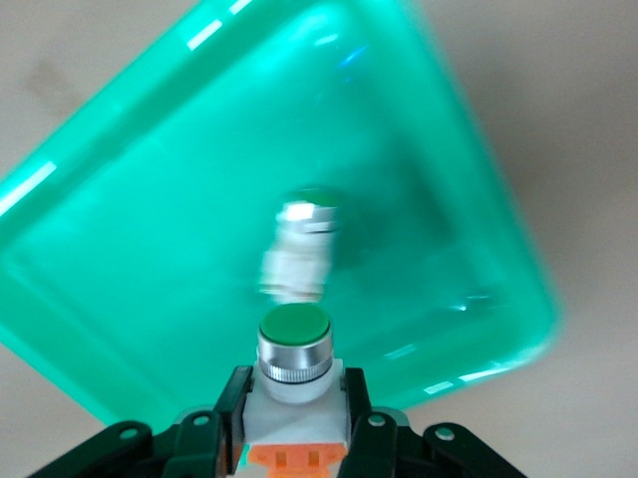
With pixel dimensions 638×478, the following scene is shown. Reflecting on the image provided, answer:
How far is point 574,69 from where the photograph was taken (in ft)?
0.61

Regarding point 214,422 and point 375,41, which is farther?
point 375,41

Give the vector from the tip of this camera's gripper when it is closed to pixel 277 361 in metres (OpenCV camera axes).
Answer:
(-0.005, -0.020, -0.027)

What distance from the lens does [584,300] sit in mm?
249

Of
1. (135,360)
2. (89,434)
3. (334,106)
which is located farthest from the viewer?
(89,434)

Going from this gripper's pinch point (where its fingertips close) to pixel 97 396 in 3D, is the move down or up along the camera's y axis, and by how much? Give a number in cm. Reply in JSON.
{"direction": "down", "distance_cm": 5.4}

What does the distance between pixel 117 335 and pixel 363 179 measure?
22.0 centimetres

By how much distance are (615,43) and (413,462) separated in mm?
206

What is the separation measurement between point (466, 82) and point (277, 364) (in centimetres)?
16.2

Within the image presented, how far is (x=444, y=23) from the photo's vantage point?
0.18 meters

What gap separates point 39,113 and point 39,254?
9.8 cm

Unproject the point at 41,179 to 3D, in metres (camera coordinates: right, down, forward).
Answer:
(-0.154, -0.035, 0.210)

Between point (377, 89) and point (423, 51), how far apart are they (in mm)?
36

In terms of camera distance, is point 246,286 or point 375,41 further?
point 246,286

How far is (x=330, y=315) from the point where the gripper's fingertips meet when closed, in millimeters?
106

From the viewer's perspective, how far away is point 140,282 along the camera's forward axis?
0.873 feet

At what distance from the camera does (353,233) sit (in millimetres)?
238

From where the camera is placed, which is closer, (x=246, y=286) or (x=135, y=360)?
(x=246, y=286)

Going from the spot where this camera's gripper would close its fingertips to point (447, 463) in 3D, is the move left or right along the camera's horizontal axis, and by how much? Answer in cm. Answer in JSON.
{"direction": "right", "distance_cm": 4.3}

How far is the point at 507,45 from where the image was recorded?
184 mm

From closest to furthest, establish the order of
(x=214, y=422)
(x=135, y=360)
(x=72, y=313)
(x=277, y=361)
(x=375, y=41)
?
(x=214, y=422) < (x=277, y=361) < (x=375, y=41) < (x=72, y=313) < (x=135, y=360)

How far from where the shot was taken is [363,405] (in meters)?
0.13

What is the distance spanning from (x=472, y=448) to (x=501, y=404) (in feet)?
0.77

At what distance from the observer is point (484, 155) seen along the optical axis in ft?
0.62

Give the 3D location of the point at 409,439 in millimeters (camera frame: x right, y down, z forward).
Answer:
(26, 59, 114)

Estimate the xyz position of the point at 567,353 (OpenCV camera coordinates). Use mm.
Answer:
(174, 78, 271)

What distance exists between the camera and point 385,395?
27.7 centimetres
